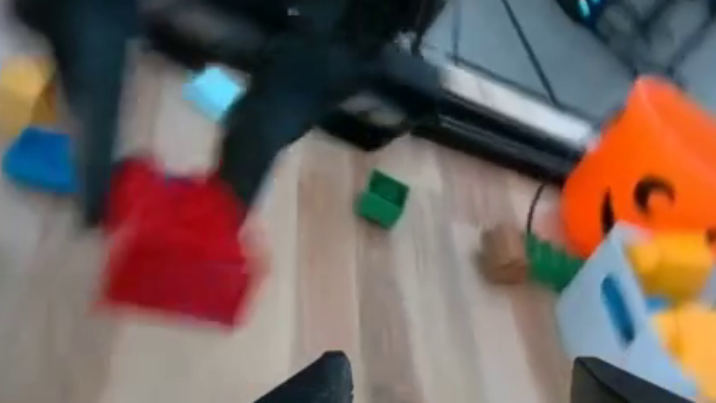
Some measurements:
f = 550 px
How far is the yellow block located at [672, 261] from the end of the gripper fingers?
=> About 358mm.
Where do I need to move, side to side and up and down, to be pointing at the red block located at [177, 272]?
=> Translate 66mm to the left and 12mm up.
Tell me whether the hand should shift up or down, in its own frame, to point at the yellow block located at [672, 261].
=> The gripper should go down.
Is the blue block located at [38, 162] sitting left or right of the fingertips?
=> It's left for the blue block located at [38, 162].
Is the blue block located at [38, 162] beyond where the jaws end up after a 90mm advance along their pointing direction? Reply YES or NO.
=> YES
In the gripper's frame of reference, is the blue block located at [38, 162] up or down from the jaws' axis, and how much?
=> About 13mm up.
